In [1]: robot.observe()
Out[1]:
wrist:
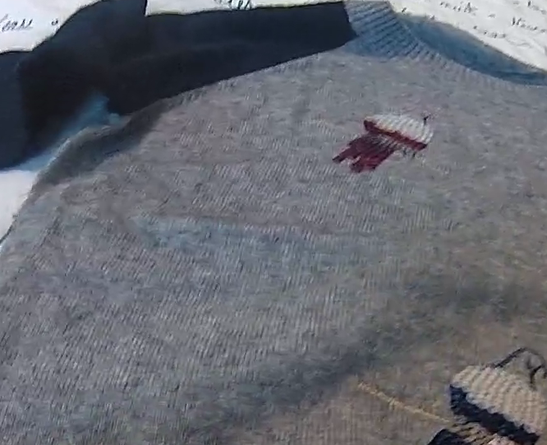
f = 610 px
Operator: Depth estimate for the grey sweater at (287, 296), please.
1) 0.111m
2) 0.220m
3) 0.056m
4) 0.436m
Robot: 2) 0.220m
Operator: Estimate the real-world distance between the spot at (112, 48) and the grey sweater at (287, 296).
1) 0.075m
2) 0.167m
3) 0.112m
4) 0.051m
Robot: 2) 0.167m
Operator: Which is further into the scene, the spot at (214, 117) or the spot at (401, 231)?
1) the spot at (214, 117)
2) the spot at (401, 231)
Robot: 1) the spot at (214, 117)
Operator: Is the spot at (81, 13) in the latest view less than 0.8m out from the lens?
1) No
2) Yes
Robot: 2) Yes
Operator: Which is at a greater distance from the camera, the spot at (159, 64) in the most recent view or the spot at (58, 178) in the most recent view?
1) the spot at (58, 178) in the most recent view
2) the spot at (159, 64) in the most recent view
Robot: 2) the spot at (159, 64) in the most recent view
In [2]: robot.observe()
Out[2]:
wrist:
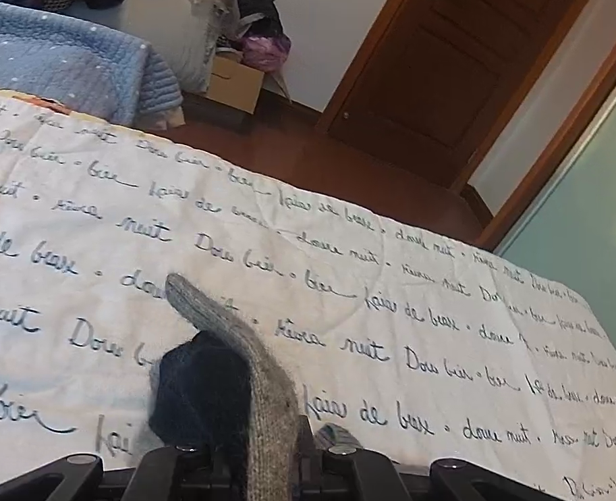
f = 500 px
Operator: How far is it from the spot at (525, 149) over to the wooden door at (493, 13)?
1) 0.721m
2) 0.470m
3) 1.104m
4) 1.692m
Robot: 1) 0.721m
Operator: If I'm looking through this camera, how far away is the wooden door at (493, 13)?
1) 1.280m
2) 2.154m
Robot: 2) 2.154m
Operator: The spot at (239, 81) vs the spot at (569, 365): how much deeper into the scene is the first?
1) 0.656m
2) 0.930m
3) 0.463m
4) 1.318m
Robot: 4) 1.318m
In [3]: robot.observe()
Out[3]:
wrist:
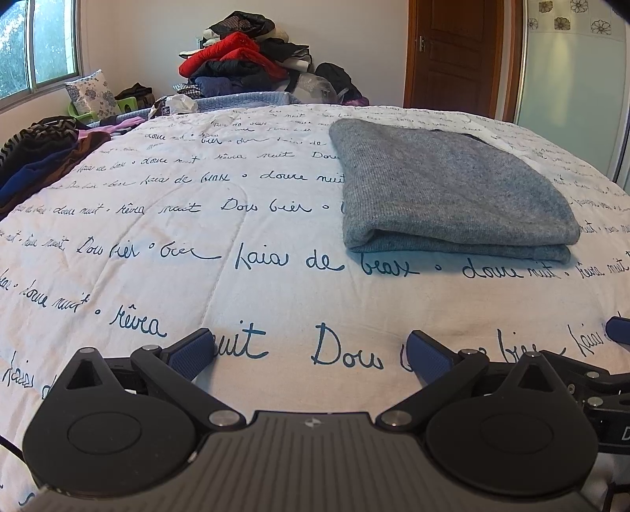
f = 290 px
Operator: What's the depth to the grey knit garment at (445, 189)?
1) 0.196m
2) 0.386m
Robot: 1) 0.196m
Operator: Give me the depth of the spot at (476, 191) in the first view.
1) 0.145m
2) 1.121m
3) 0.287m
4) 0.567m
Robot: 3) 0.287m
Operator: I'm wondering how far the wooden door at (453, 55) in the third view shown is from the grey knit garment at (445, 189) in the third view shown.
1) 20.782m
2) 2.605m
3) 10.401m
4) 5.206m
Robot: 2) 2.605m
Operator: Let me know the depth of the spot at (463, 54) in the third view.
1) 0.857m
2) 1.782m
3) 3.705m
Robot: 2) 1.782m
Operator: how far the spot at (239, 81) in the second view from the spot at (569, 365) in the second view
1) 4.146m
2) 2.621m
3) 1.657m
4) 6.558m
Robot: 3) 1.657m
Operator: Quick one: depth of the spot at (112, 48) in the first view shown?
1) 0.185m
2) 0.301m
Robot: 2) 0.301m
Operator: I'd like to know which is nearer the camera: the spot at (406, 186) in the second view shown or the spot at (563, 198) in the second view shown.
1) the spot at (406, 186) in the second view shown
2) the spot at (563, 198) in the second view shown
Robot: 2) the spot at (563, 198) in the second view shown
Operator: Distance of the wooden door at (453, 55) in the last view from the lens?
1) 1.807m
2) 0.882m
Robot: 1) 1.807m
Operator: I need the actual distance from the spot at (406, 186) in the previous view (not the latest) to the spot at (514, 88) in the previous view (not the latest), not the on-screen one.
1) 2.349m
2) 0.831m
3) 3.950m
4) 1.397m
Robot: 2) 0.831m
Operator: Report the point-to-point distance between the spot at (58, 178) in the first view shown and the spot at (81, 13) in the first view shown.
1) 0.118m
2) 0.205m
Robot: 1) 0.118m
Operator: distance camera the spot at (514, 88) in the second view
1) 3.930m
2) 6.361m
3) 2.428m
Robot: 3) 2.428m
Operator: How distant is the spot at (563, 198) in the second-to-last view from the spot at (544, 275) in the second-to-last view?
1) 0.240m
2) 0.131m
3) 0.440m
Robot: 1) 0.240m
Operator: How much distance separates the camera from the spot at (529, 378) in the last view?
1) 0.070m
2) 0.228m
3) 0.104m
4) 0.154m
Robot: 1) 0.070m
